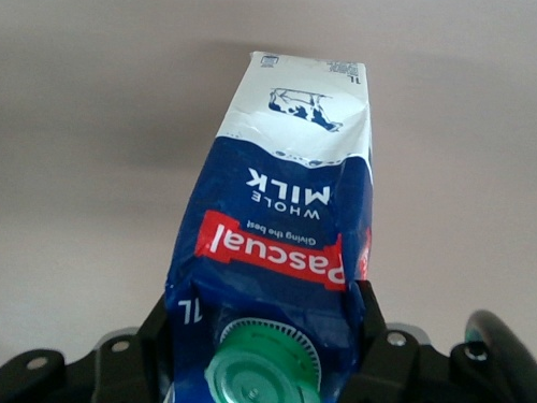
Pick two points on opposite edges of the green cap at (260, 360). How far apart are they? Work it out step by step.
Real span ≈ 3.2 cm
Opposite edges: (211, 360), (317, 360)
Span in the image = 317 − 211 = 106 px
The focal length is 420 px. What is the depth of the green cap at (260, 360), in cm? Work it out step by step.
Distance from the camera = focal length × real span ÷ span in the image = 420 × 3.2 ÷ 106 = 12.7 cm
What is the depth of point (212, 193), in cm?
16.0
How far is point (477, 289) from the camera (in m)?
0.538
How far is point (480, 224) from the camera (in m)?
0.499
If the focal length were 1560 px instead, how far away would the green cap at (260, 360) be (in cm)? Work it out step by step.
Distance from the camera = focal length × real span ÷ span in the image = 1560 × 3.2 ÷ 106 = 47.1 cm
